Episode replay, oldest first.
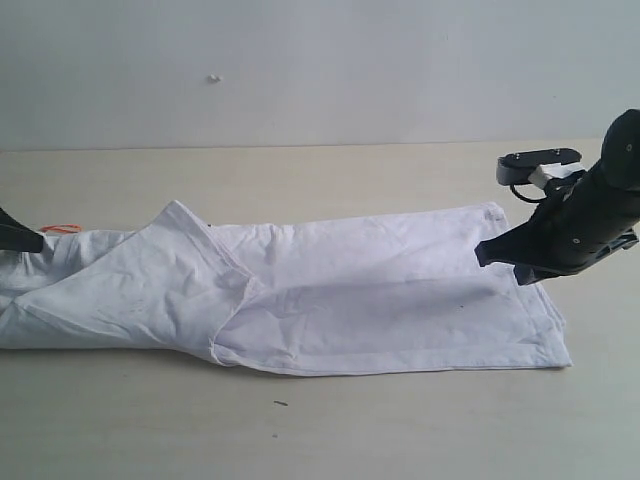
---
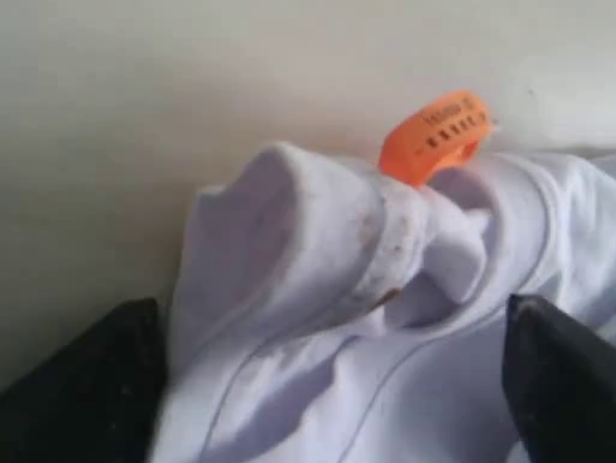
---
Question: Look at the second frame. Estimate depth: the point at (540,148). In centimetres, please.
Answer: Maybe 23.3 centimetres.

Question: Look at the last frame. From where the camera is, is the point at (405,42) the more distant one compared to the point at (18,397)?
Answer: Yes.

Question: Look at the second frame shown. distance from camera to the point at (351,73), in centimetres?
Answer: I'd estimate 17.2 centimetres.

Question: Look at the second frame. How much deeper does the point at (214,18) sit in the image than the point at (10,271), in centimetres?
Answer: Roughly 2.6 centimetres.

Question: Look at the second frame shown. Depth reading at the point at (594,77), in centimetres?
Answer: I'd estimate 26.1 centimetres.

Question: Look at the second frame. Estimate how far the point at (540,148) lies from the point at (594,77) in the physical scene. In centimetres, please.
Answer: I'd say 5.8 centimetres.

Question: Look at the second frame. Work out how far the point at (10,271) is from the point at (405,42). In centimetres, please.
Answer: Looks like 13.1 centimetres.

